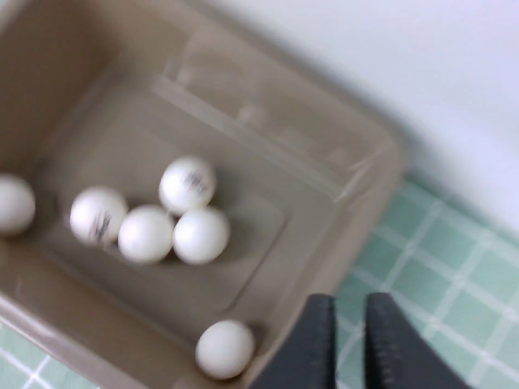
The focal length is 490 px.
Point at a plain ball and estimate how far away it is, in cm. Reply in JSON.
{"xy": [226, 344], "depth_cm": 31.3}
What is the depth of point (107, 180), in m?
0.361
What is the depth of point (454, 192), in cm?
36.9
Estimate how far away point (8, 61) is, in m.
0.315
